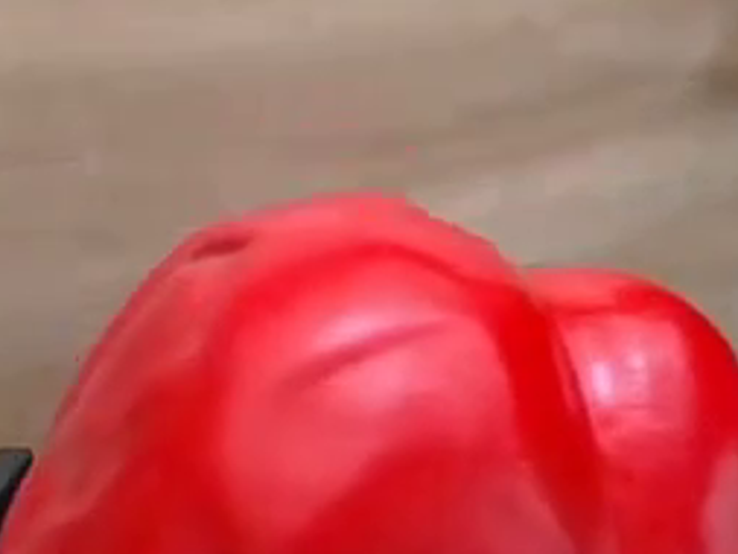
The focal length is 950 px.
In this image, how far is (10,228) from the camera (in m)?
0.123

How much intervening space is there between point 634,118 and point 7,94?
3.69 inches

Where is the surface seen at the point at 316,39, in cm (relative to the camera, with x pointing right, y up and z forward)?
(-0.8, 3.4, 13.8)

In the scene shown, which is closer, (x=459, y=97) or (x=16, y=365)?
(x=16, y=365)

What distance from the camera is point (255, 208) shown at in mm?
134

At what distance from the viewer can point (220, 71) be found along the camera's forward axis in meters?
0.133

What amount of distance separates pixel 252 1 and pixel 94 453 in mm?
82

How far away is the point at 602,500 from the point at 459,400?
13 mm

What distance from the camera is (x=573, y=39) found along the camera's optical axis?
15.0 centimetres

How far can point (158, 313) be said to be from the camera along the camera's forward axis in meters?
0.080

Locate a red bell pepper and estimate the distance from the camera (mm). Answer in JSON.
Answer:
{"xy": [398, 543], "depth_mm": 63}

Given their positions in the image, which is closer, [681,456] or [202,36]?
[681,456]

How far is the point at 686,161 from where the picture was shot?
0.155 m

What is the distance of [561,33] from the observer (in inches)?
5.87

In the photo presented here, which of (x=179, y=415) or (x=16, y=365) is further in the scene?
(x=16, y=365)

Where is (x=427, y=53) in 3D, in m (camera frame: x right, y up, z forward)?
(0.008, 0.033, 0.143)

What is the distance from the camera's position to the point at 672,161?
0.154 meters
